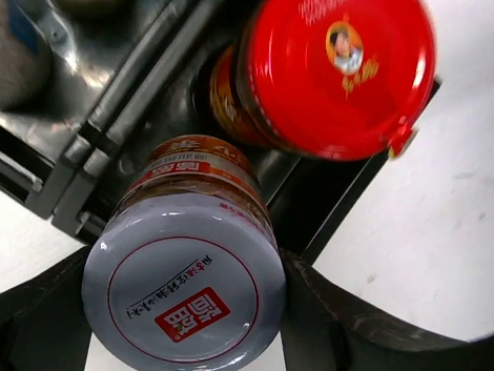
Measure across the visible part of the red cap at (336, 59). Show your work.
True size ≈ 5.5 cm
Edge pixels: (249, 59), (434, 59)
Size in pixels = 434 - 249 = 185 px
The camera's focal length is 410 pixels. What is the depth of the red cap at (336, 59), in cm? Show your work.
Depth = focal length × true size / size in pixels = 410 × 5.5 / 185 = 12.2 cm
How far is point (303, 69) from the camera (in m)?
0.115
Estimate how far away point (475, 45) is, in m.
0.290
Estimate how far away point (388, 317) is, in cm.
8.5
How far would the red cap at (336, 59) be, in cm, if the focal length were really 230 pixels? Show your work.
Depth = focal length × true size / size in pixels = 230 × 5.5 / 185 = 6.8 cm
